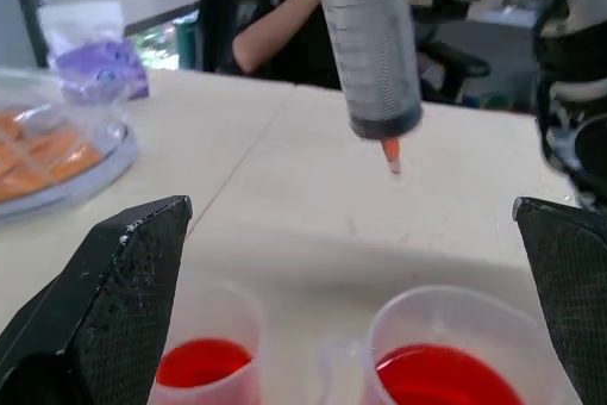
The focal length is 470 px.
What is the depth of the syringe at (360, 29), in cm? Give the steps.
Real span ~ 4.6 cm
Endpoints: (330, 33), (412, 24)
Span in the image = sqrt((412 - 330)**2 + (33 - 24)**2) = 82 px
Depth = focal length * real span / span in the image = 470 * 4.6 / 82 = 26.4 cm
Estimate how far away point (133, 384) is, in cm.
7.1
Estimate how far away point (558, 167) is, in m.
0.344
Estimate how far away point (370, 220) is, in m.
0.456
